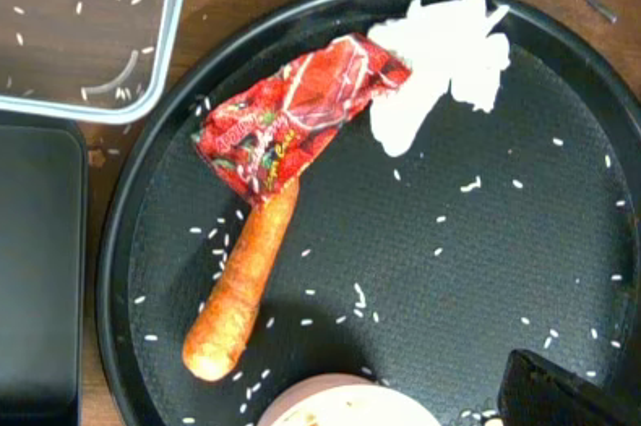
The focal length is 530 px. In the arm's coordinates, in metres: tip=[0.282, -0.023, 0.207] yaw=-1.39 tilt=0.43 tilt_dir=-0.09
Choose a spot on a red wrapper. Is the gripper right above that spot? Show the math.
Red wrapper: at (288, 114)
Going straight down, the gripper lands at: (202, 236)
Offset right in the picture ≈ 0.048 m
Offset up in the picture ≈ 0.073 m
Picture right, in the arm's axes = (cos(yaw), sin(yaw)) = (cos(-1.39), sin(-1.39)) = (0.180, -0.984)
Picture up, in the arm's axes = (-sin(yaw), cos(yaw)) = (0.984, 0.180)
Move = offset right * picture right + offset up * picture up = 0.048 * (0.180, -0.984) + 0.073 * (0.984, 0.180) = (0.080, -0.034) m
Goal = tip + move = (0.282, -0.023) + (0.080, -0.034) = (0.362, -0.057) m
Distance to move = sqrt(0.080^2 + (-0.034)^2) = 0.087 m
Lined up (within 0.02 m)? 0.087 >= 0.02, so no
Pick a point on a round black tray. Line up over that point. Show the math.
Round black tray: at (541, 227)
Going straight down, the gripper lands at: (202, 236)
Offset right in the picture ≈ 0.218 m
Offset up in the picture ≈ 0.006 m
Picture right, in the arm's axes = (cos(yaw), sin(yaw)) = (cos(-1.39), sin(-1.39)) = (0.180, -0.984)
Picture up, in the arm's axes = (-sin(yaw), cos(yaw)) = (0.984, 0.180)
Move = offset right * picture right + offset up * picture up = 0.218 * (0.180, -0.984) + 0.006 * (0.984, 0.180) = (0.045, -0.213) m
Goal = tip + move = (0.282, -0.023) + (0.045, -0.213) = (0.327, -0.236) m
Distance to move = sqrt(0.045^2 + (-0.213)^2) = 0.218 m
Lined up before the move (within 0.02 m)? 0.218 >= 0.02, so no
